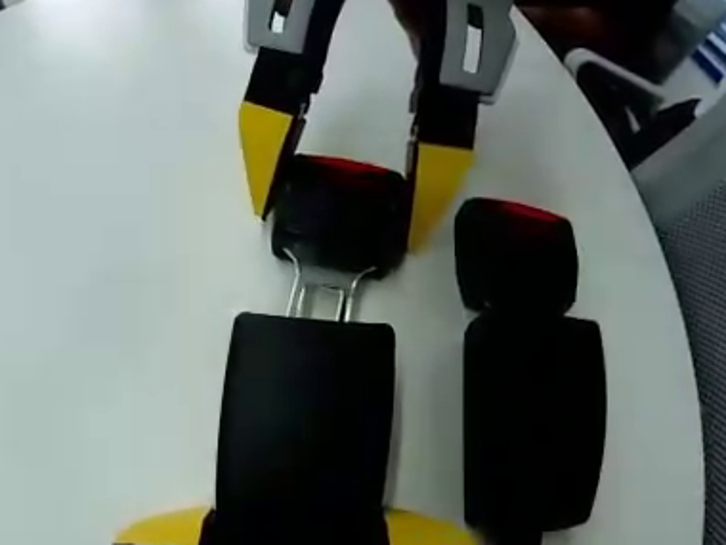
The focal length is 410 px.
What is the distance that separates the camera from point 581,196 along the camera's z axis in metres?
0.219

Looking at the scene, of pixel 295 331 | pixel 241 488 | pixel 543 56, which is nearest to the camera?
pixel 241 488

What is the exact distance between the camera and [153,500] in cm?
10.7

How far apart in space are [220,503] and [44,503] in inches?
3.17

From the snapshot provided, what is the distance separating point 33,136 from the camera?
192mm

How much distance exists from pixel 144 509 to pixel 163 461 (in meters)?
0.019

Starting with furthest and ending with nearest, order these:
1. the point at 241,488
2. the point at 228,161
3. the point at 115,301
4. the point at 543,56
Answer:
1. the point at 543,56
2. the point at 228,161
3. the point at 115,301
4. the point at 241,488

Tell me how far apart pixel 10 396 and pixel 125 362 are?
0.189 ft

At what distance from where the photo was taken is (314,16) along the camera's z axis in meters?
0.131

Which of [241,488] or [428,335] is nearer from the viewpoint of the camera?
[241,488]

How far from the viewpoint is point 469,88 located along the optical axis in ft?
0.450

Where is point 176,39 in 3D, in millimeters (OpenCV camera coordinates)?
(-138, -194, 263)

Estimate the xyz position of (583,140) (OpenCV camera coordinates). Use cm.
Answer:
(16.4, -9.7, 25.4)

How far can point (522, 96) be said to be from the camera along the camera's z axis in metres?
0.269

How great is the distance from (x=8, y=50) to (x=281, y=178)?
1.423 feet

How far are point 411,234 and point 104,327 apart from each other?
130 millimetres

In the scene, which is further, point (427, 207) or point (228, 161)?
point (228, 161)

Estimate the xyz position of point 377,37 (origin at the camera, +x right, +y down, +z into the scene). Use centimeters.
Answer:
(1.9, -18.7, 28.6)

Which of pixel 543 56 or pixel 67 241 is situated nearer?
pixel 67 241

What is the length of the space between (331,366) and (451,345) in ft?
0.199

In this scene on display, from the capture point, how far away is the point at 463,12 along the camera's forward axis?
0.405 ft

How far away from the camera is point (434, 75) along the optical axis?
0.445 feet

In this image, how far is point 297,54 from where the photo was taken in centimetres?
13.5
